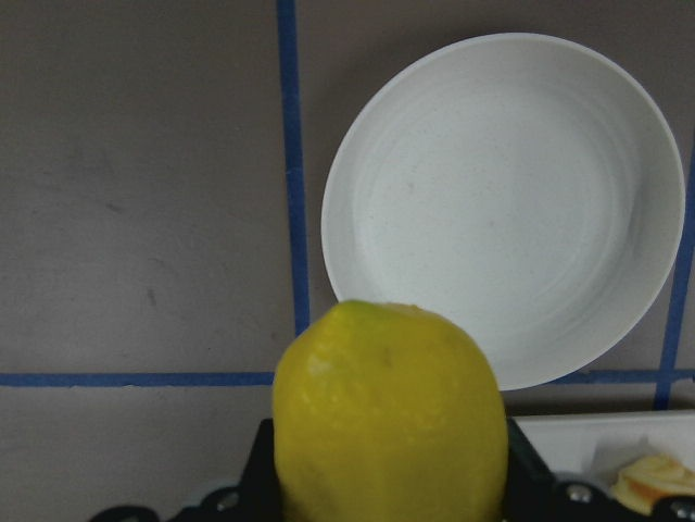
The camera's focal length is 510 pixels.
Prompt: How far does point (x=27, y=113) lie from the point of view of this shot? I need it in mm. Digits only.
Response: 284

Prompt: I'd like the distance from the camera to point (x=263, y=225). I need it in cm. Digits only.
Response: 30.4

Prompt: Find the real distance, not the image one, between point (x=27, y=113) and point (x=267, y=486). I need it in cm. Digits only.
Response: 27.2

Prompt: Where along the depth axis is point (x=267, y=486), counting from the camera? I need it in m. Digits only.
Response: 0.113

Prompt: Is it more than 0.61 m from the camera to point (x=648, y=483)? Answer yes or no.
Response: no

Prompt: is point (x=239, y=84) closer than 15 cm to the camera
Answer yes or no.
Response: no

